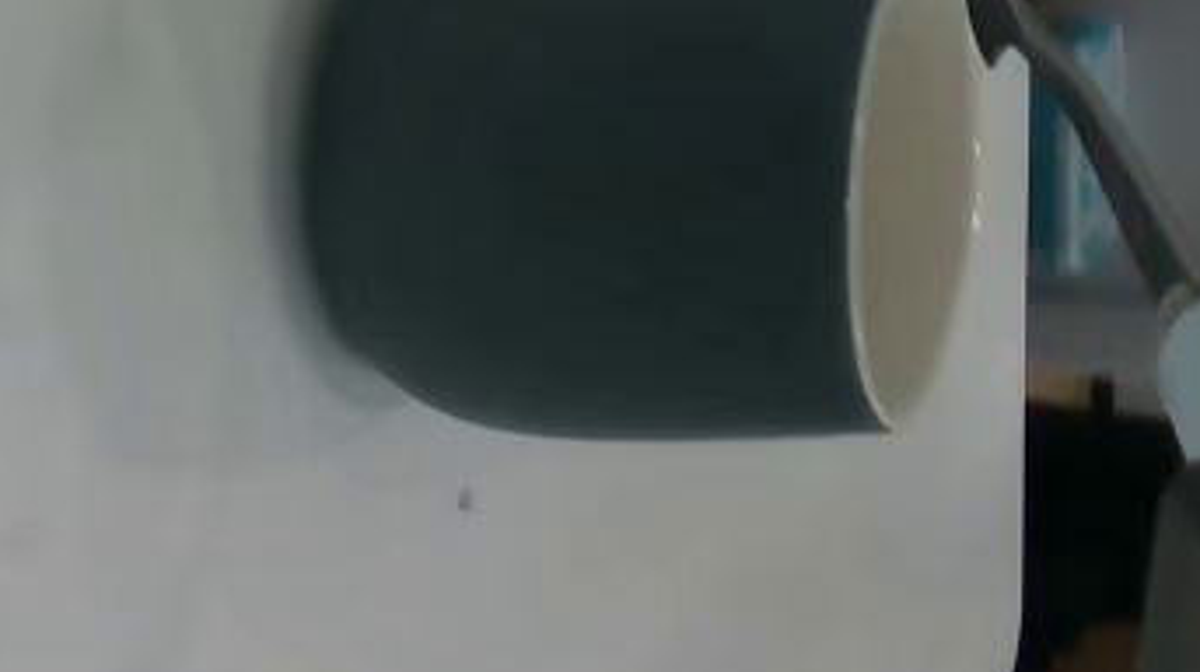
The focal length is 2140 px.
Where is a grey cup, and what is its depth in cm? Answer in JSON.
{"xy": [596, 145], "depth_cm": 31.4}
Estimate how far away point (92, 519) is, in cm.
29.7
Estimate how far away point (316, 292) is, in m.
0.349
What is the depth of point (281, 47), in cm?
33.6
